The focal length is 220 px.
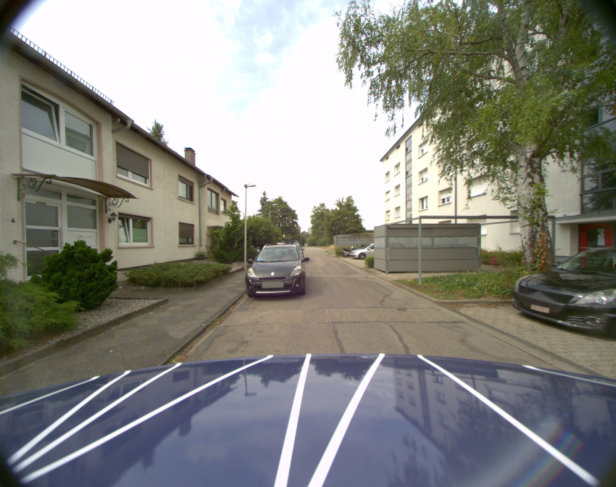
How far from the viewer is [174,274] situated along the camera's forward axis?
6.79m

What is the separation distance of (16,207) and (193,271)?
4.10 meters

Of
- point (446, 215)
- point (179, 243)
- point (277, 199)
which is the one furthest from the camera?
point (277, 199)

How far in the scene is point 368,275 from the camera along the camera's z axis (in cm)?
1079

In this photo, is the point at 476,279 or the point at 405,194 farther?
the point at 405,194

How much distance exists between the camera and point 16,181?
480cm

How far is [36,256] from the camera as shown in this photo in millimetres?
5478

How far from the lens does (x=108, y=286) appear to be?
13.4ft

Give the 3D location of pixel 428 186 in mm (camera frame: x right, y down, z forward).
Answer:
(11545, -5711, 20908)

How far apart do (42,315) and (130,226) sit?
10251 millimetres

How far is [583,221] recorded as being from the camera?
8.74 m

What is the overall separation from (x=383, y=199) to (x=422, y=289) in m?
28.3

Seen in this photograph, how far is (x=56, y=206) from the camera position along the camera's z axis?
19.4ft

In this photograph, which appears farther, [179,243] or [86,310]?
[179,243]

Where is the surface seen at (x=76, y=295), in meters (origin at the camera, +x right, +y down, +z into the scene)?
(-4.07, 0.87, 3.79)

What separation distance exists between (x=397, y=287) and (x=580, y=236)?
944 cm

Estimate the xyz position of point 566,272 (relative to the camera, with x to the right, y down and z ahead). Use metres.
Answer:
(5.44, 0.57, 4.57)

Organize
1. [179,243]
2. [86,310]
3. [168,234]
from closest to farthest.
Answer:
[86,310] → [168,234] → [179,243]

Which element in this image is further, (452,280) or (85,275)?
(452,280)

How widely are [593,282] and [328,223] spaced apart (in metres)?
25.9

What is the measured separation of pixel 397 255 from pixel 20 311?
10616mm

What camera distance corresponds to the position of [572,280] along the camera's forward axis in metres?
4.09

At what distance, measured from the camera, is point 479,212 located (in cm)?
1480
